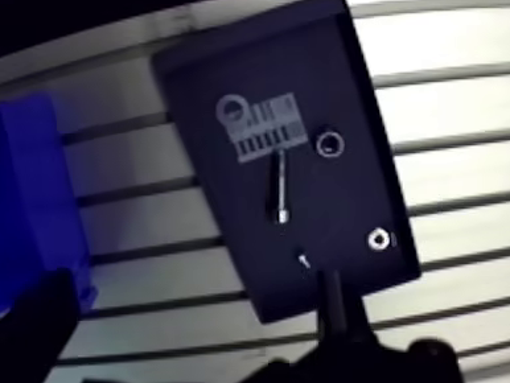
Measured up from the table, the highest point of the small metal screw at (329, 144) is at 1.8 cm.
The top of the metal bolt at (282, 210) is 2.1 cm above the table.
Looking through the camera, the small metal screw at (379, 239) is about 37.5 cm away.
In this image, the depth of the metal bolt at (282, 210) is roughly 35.0 cm.
